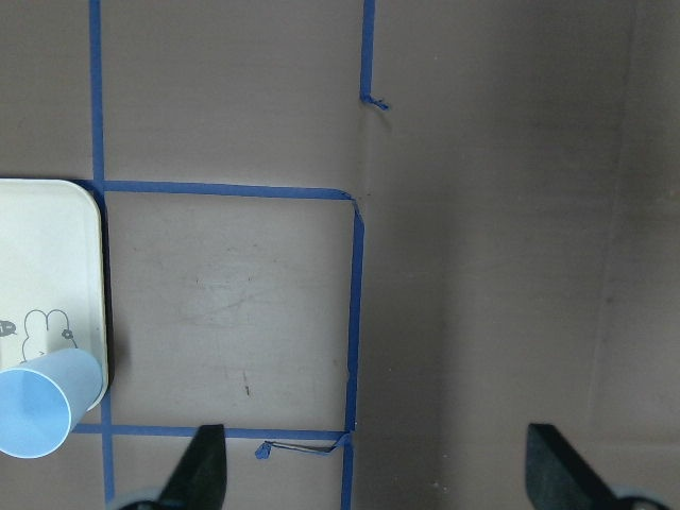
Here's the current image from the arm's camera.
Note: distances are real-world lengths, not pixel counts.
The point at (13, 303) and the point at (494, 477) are 19.7 in apart.
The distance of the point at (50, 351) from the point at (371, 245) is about 12.7 in.
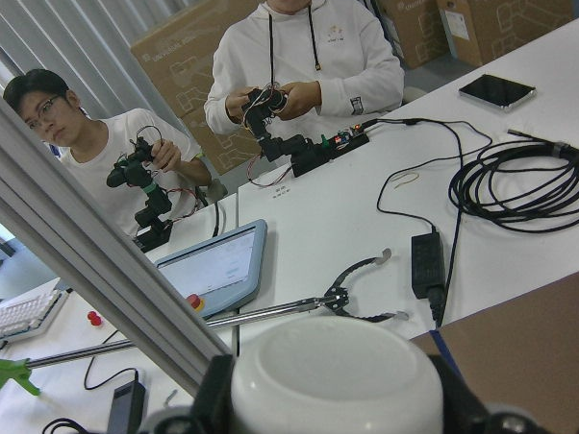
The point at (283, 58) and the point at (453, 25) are 64.5 in apart.
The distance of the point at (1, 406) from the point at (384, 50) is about 52.4 in.
